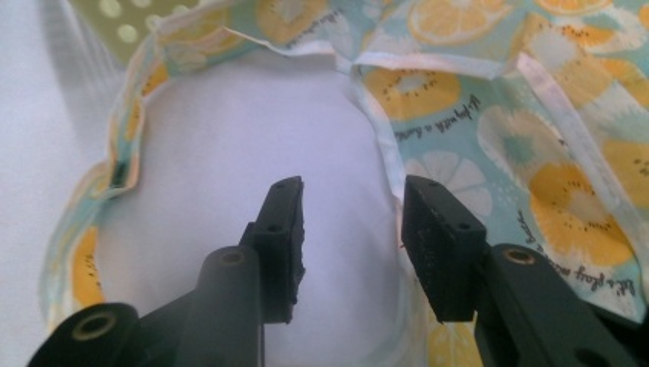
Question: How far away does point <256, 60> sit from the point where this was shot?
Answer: 18.7 cm

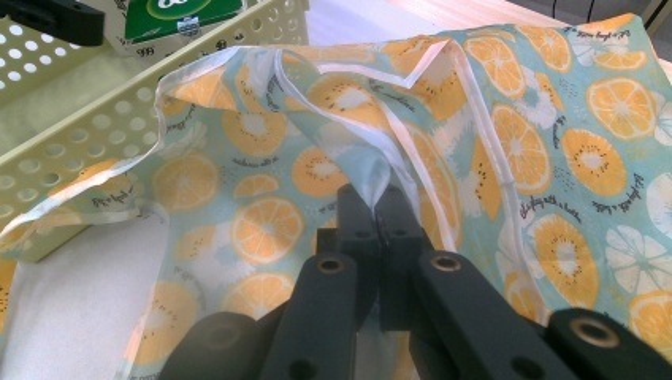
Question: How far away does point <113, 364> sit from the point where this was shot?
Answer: 19.9 cm

